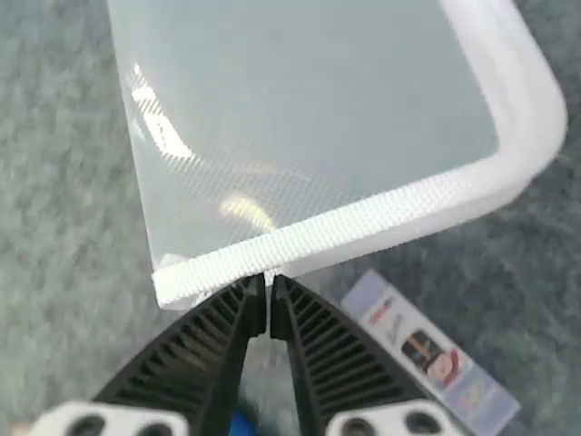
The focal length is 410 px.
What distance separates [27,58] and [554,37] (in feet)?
0.89

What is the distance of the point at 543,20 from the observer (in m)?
0.18

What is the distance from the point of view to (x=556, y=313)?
15.5 centimetres

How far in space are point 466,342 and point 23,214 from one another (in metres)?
0.22

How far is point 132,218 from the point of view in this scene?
0.669ft

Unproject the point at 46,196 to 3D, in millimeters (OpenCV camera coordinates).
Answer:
(-131, -11, 215)

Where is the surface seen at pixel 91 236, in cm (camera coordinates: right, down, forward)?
(-10.5, 0.9, 20.9)

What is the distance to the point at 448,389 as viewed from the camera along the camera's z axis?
0.523 ft

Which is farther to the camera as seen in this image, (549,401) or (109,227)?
(109,227)

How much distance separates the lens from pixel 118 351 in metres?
0.20

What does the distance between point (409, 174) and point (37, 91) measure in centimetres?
20.7

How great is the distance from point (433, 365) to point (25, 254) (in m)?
0.21

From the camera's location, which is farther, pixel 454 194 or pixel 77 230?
pixel 77 230

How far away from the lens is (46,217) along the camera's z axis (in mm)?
214

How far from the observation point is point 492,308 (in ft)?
0.52

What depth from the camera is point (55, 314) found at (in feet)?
0.69

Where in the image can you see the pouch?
(309, 119)
